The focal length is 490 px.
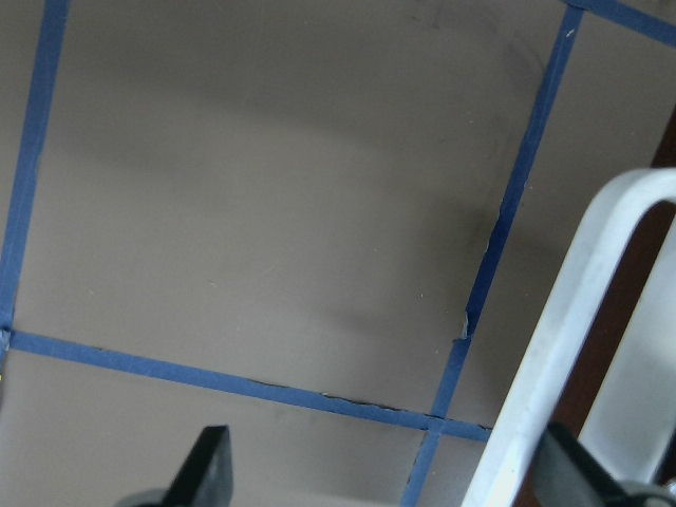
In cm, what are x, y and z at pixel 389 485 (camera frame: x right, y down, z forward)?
(2.7, 14.2, 29.5)

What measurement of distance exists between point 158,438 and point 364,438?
0.116 metres

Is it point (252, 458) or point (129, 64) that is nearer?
point (129, 64)

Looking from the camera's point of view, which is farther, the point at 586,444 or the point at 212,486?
the point at 586,444

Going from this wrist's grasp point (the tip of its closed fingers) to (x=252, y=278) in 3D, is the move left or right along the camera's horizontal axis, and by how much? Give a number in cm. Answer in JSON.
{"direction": "left", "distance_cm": 5.9}

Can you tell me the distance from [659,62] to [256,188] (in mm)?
228

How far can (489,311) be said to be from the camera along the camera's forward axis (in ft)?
0.920

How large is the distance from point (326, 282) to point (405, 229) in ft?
0.167

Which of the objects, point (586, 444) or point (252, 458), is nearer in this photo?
point (586, 444)

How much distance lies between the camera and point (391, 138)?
0.828ft

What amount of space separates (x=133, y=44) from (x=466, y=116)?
167mm

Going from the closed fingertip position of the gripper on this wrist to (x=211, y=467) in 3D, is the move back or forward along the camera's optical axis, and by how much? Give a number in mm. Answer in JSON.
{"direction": "back", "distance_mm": 36}

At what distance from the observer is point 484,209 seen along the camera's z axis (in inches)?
10.52

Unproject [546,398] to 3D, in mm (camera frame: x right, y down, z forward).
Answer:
(61, 44, 146)

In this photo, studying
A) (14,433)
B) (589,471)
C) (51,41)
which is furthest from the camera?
(14,433)

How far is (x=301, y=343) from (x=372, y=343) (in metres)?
0.040

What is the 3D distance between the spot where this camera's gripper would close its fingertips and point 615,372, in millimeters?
101

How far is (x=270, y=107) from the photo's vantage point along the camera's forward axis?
241mm

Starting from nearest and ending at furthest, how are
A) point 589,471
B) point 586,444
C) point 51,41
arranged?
1. point 589,471
2. point 586,444
3. point 51,41

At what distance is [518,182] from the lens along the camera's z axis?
0.267 metres

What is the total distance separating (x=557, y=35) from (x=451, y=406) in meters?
0.213

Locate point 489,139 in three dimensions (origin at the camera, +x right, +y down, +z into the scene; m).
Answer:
(0.077, -0.059, 0.259)

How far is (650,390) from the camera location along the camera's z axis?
0.179 metres

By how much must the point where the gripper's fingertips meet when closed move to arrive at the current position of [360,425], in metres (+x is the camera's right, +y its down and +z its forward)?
(-0.001, 0.042, 0.125)

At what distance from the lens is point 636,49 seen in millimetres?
260

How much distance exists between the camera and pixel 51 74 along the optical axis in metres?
0.226

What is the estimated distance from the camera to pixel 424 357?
28.1cm
